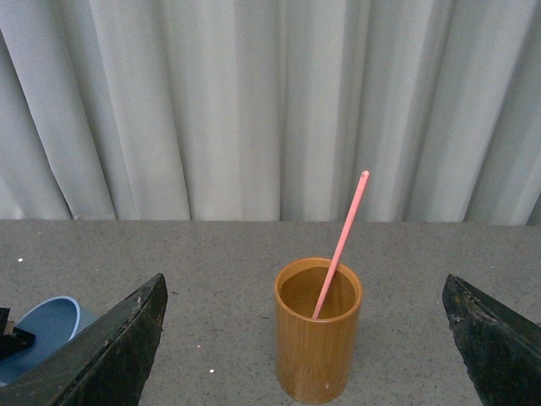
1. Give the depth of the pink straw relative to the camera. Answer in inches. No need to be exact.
About 12 in.
